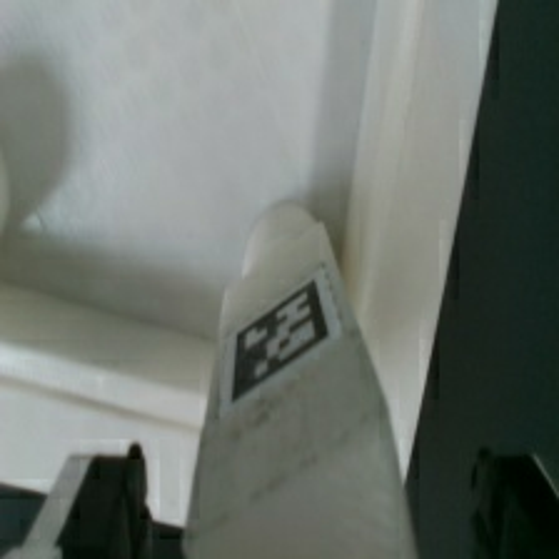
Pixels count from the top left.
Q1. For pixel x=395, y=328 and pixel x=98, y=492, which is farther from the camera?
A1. Pixel x=395, y=328.

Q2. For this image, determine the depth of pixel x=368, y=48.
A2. Roughly 13.5 cm.

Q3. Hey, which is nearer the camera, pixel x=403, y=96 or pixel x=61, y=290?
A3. Pixel x=403, y=96.

